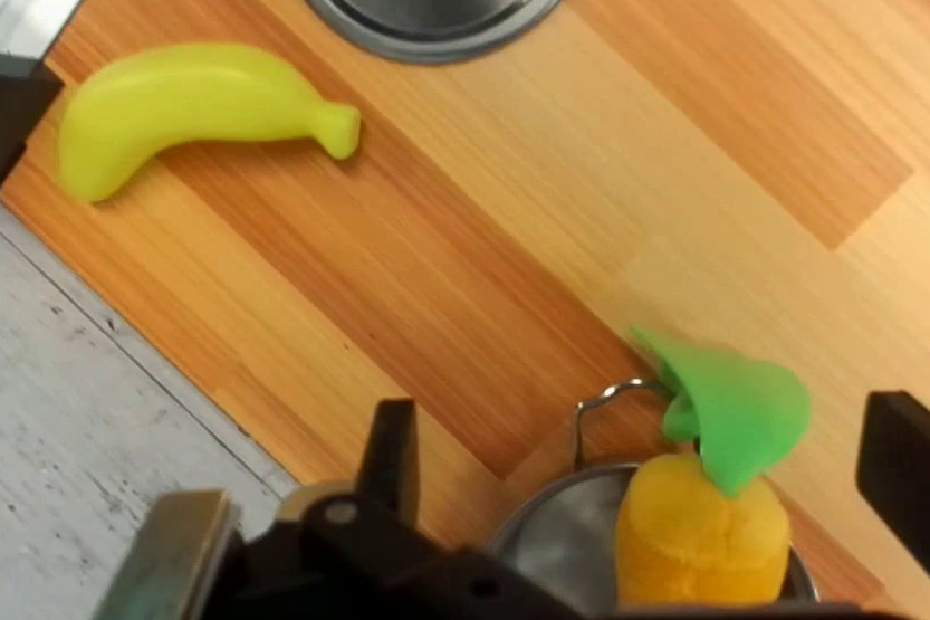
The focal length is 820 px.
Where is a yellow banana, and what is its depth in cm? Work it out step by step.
Position in the image: (188, 92)
Edge pixels: (60, 137), (316, 91)
Size in the image = sqrt((316 - 60)**2 + (137 - 91)**2) = 260 px
Actual size ~ 8.0 cm
Distance = focal length * actual size / size in the image = 820 * 8.0 / 260 = 25.2 cm
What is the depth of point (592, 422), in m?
0.264
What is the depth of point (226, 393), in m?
0.282
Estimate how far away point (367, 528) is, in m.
0.107
